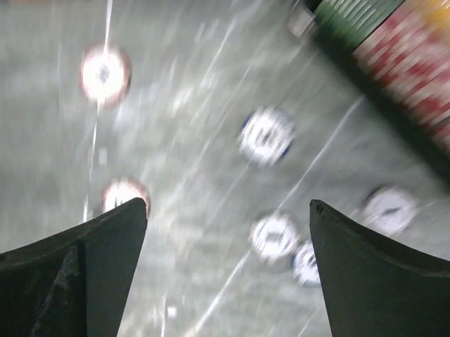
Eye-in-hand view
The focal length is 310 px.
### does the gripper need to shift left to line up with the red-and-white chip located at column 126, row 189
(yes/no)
Yes

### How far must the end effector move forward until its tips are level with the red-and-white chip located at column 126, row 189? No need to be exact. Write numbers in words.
Six centimetres

